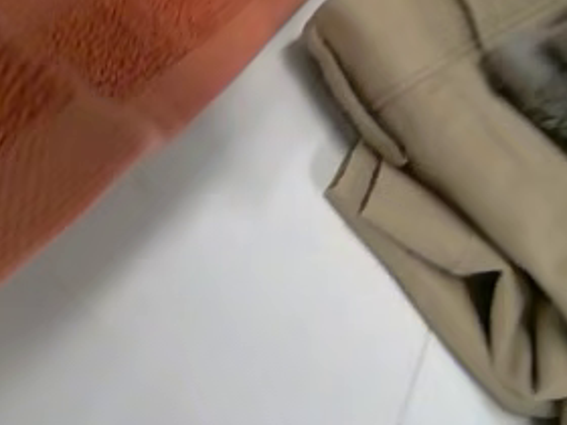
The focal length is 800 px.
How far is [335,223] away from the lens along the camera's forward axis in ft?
0.847

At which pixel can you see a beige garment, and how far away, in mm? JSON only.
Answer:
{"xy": [503, 264], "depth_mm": 251}

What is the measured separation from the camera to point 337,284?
247 millimetres

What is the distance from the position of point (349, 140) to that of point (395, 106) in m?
0.033

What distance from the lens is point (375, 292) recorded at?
25.8 centimetres

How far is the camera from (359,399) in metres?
0.233

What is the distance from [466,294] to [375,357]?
0.040 m

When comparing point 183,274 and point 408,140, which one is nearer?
point 183,274

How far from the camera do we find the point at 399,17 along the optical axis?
252 mm

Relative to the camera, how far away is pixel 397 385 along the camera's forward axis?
0.248m

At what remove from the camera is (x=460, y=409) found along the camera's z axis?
26.6 cm

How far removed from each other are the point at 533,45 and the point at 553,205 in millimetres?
52

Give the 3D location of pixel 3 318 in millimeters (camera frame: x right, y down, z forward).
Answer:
(-58, 22, 161)

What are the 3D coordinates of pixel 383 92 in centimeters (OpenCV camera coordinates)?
(3.1, -3.8, 25.3)

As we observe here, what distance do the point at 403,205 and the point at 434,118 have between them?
28 millimetres

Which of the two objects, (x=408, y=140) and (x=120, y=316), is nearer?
(x=120, y=316)

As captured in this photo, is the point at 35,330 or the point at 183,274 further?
the point at 183,274

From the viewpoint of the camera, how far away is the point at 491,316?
269mm
